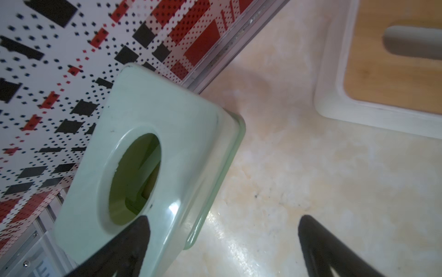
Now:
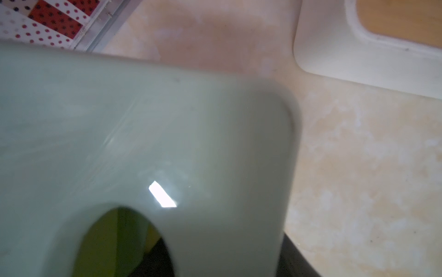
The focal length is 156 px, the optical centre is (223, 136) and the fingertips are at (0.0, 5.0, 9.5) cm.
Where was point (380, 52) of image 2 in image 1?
[364, 109]
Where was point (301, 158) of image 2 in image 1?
[323, 179]
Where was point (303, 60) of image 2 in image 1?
[319, 109]
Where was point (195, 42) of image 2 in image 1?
[247, 97]
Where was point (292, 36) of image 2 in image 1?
[312, 93]
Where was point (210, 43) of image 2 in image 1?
[256, 98]
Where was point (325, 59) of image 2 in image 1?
[332, 110]
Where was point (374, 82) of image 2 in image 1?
[379, 125]
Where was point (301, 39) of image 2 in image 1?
[317, 96]
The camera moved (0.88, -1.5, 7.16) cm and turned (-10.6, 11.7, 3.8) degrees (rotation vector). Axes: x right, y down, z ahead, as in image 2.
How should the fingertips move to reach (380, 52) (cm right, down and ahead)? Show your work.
Same point in image 1: (364, 109)
Lens distortion: small
Corrected for the turn = (364, 109) rotated by (10.6, -11.7, -3.8) degrees = (317, 77)
Shift in x = 317 - 380 = -63 px
Pixels from centre = 317 - 223 = 94 px
Depth = (focal length × move right - pixels from centre × move ahead) / shift = (156 × 0.88 - 94 × 7.16) / (-63) = (137.28 - 673.04) / (-63) = -535.76 / (-63) = 8.5 cm
Right of the camera ≈ 8.6 cm
Down from the camera ≈ -4.3 cm
From the fingertips = (right, down, depth) - fingertips = (8.6, -4.3, 8.5) - (0.0, 5.0, 9.5) = (8.6, -9.3, -1.0) cm
Between the fingers? no
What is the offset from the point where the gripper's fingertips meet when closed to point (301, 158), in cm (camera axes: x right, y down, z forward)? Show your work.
Same point in image 1: (323, 179)
Lens distortion: small
Corrected for the turn = (323, 179) rotated by (10.6, -11.7, -3.8) degrees = (282, 142)
Shift in x = 282 - 301 = -19 px
Pixels from centre = 282 - 223 = 59 px
Depth = (focal length × move right - pixels from centre × move ahead) / shift = (156 × 0.88 - 59 × 7.16) / (-19) = (137.28 - 422.44) / (-19) = -285.16 / (-19) = 15.0 cm
Right of the camera ≈ 7.6 cm
Down from the camera ≈ 1.9 cm
From the fingertips = (right, down, depth) - fingertips = (7.6, 1.9, 15.0) - (0.0, 5.0, 9.5) = (7.6, -3.1, 5.5) cm
Between the fingers? no
